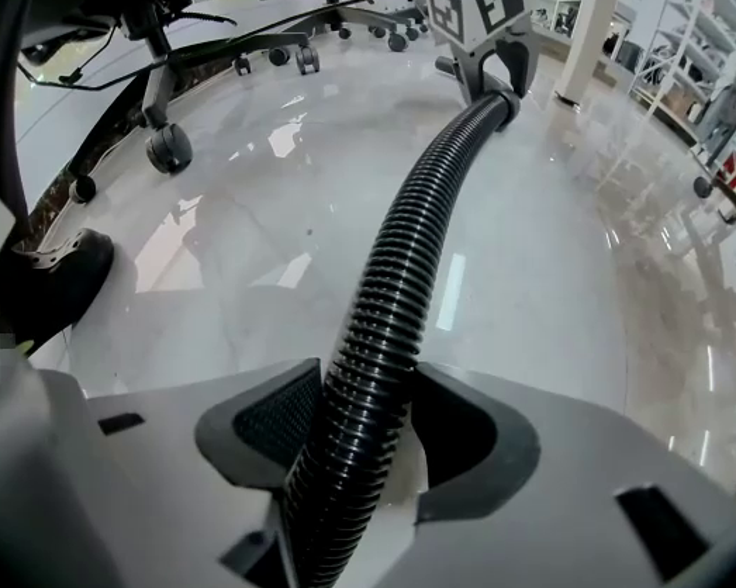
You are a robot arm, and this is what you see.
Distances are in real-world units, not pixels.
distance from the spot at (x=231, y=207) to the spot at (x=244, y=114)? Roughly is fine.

approx. 10 inches

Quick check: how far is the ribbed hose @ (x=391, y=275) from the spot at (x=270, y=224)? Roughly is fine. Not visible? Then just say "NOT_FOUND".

approx. 5 inches

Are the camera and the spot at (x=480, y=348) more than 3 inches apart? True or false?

true

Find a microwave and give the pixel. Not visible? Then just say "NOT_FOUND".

NOT_FOUND

